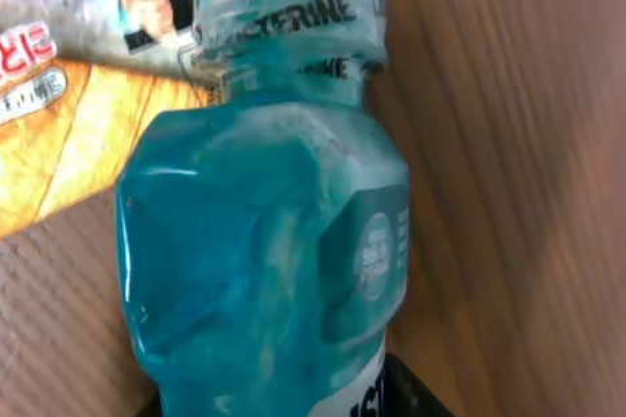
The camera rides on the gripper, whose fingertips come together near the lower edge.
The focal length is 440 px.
Question: vertical offset, wrist-cam image, gripper line to the teal mouthwash bottle near (249, 269)
(in centimetres) Tell me briefly.
Answer: Jog 4.3 cm up.

Question: How much distance separates the camera from the teal mouthwash bottle near (249, 269)? (in centimetres) Tell me briefly.
Answer: It's 5.9 cm away.

Question: If I wanted my jaws lined up with the teal mouthwash bottle near (249, 269), how far would I slide sideways? (in centimetres) Tell me briefly.
Answer: Close to 0.3 cm left.

